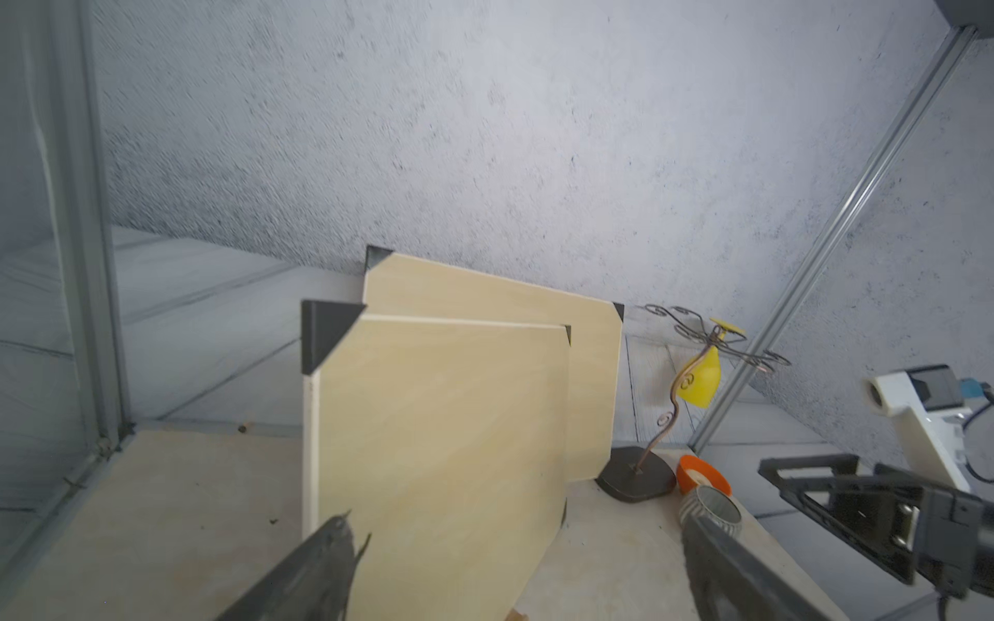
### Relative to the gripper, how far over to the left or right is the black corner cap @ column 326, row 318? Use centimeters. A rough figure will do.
9 centimeters left, approximately.

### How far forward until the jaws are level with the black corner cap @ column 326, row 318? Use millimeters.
90 millimeters.

